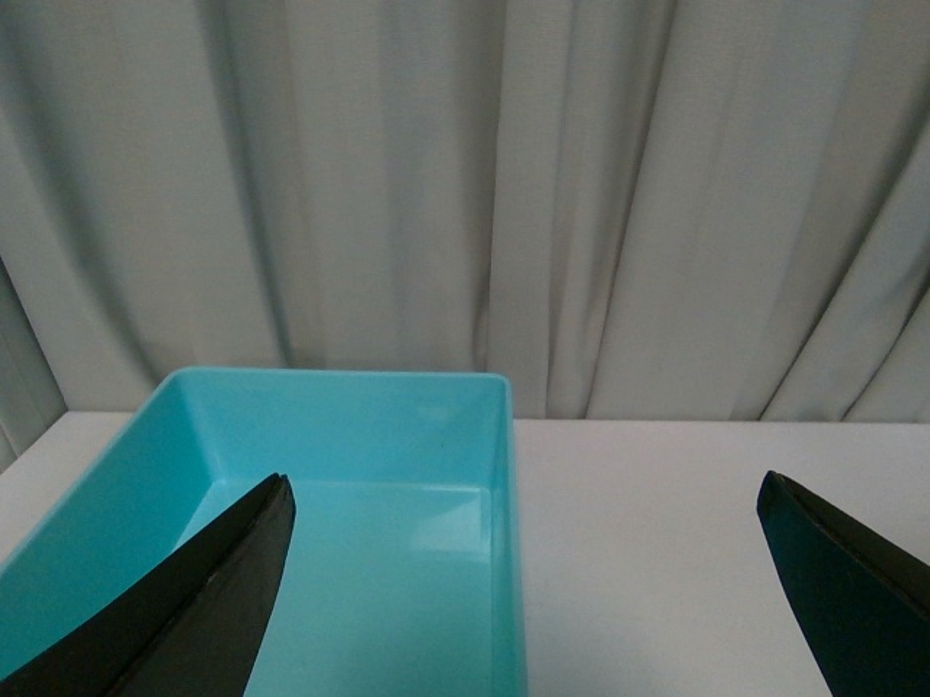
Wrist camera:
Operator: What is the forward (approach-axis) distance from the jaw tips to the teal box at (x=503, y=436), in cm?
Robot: Still 22.3 cm.
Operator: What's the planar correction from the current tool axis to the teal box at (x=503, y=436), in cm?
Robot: Shift 1.7 cm right and 16.4 cm down.
